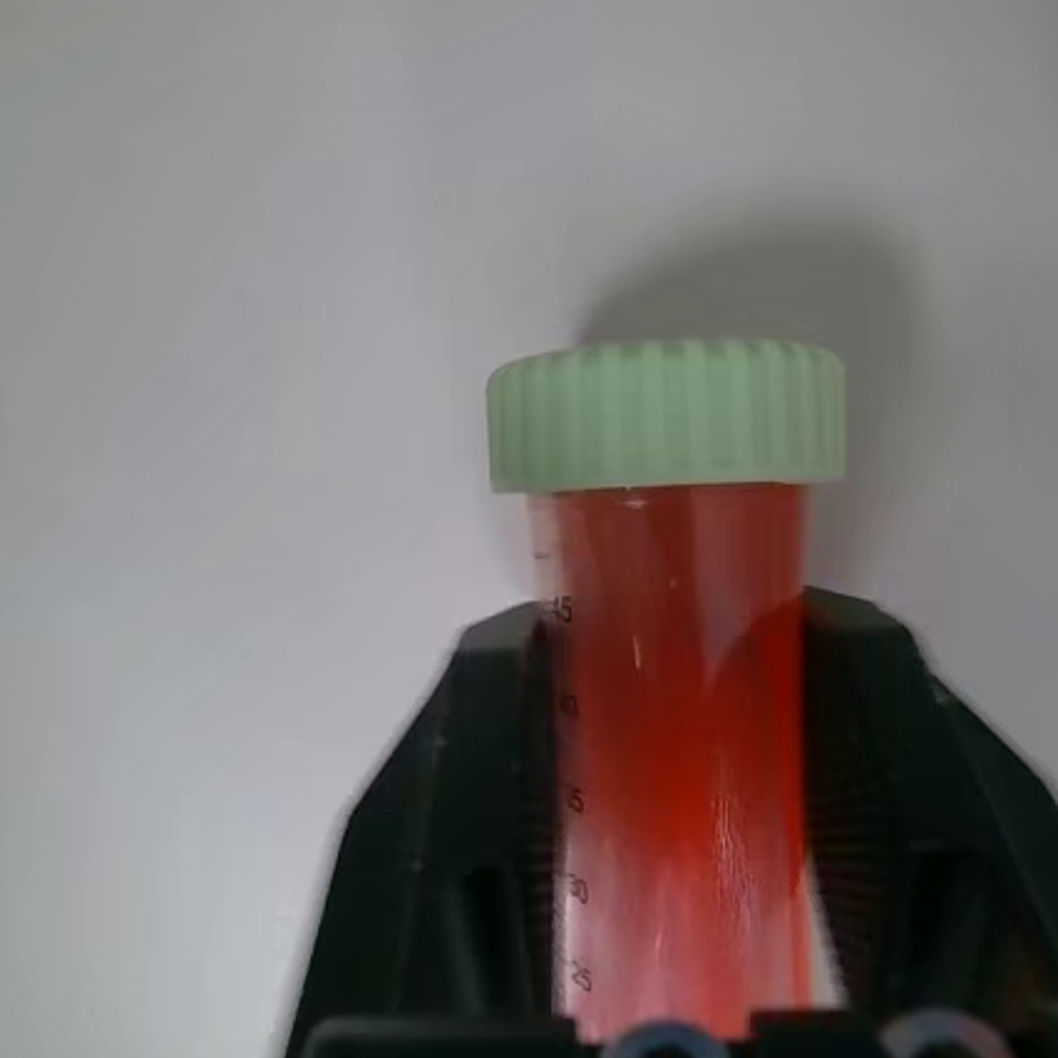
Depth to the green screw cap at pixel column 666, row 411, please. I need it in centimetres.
Looks like 8.2 centimetres.
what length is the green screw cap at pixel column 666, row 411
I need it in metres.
It's about 0.032 metres long.
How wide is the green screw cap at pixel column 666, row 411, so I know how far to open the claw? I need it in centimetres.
I'd estimate 1.2 centimetres.
